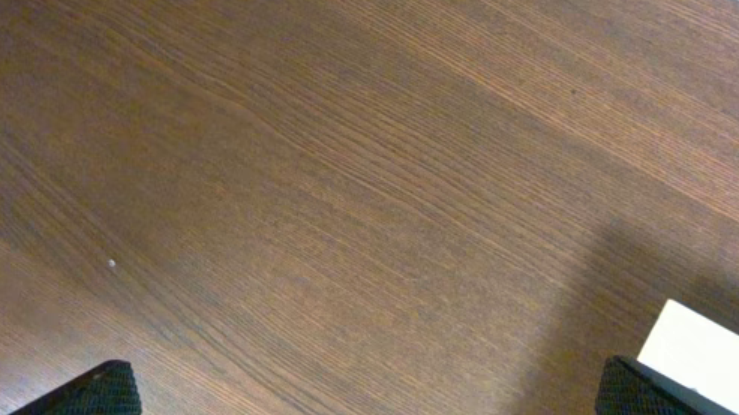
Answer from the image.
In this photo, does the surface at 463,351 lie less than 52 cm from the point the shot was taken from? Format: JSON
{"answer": true}
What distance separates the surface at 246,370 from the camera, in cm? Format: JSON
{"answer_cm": 34.8}
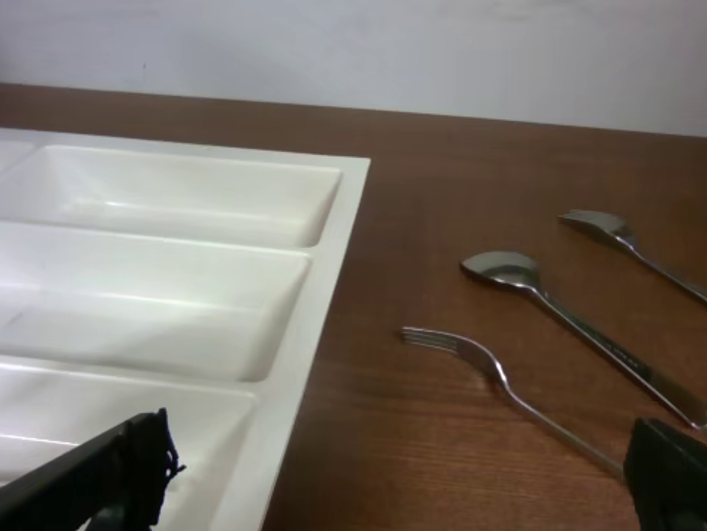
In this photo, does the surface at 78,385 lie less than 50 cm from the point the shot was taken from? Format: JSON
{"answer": true}
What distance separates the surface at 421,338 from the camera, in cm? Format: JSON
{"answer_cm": 31.0}
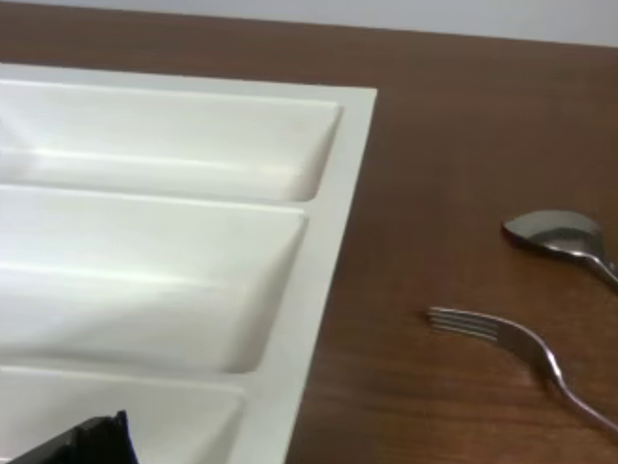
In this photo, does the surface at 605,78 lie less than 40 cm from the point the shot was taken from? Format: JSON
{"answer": false}
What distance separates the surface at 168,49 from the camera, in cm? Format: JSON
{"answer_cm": 56.9}
